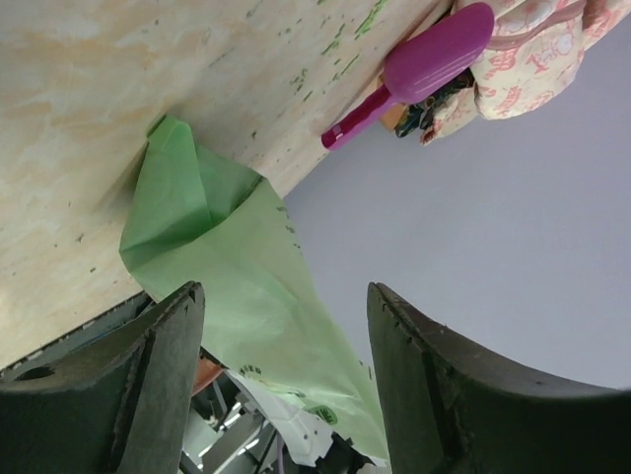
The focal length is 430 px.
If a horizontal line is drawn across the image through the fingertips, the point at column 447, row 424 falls below it.
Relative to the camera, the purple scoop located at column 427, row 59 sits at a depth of 42 centimetres.
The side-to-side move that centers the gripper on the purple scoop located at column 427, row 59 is 14 centimetres to the right.
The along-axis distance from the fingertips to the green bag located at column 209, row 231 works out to 6 centimetres.
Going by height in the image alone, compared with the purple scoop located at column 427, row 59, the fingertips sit lower.
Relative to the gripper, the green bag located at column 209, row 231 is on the left.
